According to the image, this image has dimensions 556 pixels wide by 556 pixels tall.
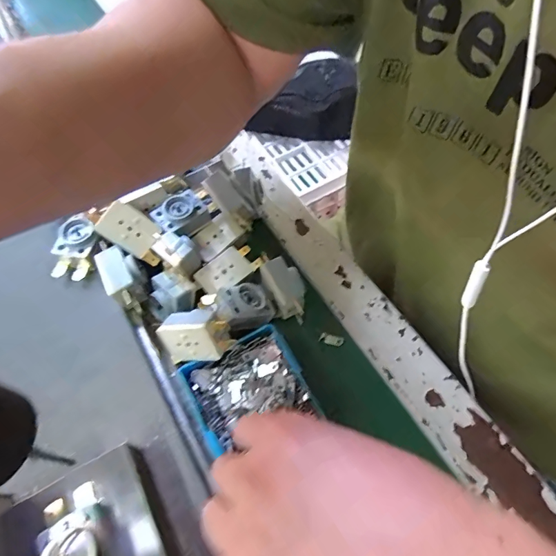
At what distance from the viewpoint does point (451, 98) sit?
8.71 inches

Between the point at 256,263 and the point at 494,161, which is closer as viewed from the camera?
the point at 494,161

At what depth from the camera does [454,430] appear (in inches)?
10.10

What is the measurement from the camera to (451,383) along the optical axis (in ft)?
0.890

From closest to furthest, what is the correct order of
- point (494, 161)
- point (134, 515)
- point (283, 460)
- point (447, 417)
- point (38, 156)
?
1. point (38, 156)
2. point (283, 460)
3. point (134, 515)
4. point (494, 161)
5. point (447, 417)

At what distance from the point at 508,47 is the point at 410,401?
204 millimetres

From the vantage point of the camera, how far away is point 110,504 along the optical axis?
200mm

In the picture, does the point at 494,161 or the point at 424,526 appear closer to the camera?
the point at 424,526

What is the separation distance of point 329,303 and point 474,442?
0.130 metres

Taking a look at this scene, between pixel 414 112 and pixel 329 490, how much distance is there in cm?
20.2

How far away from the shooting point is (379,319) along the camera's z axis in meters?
0.298

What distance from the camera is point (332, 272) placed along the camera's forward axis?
319 mm

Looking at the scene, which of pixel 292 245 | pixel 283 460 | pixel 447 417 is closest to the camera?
pixel 283 460

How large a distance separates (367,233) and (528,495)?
21.1 cm

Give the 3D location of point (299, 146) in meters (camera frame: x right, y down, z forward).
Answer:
(0.037, -0.221, 0.681)

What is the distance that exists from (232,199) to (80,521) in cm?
22.4

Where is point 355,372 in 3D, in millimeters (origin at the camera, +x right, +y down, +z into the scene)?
(54, 66, 281)

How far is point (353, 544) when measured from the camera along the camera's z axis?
13.6cm

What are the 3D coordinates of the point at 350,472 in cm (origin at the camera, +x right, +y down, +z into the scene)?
(2.8, 7.5, 15.6)

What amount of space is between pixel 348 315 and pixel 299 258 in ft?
0.201

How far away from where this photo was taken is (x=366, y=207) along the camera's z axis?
1.108ft

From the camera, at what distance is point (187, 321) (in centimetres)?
25.8

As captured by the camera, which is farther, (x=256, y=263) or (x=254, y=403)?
(x=256, y=263)
